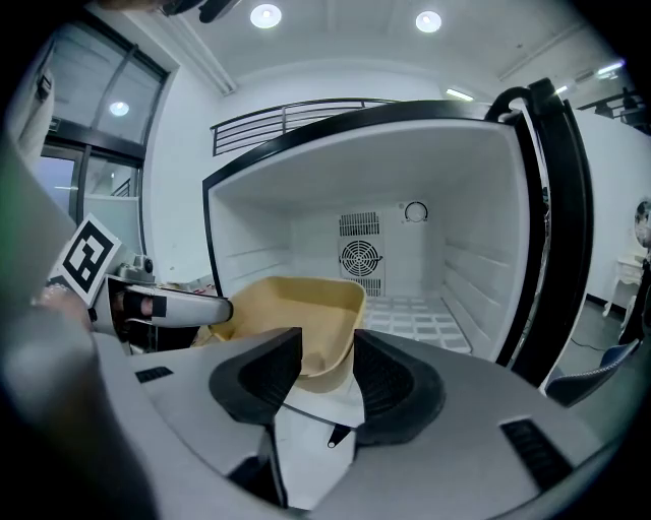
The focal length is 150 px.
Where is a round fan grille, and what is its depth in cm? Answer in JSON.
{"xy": [358, 256], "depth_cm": 33.0}
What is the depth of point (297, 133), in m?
0.127
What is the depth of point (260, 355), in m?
0.064
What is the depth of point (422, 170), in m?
0.169
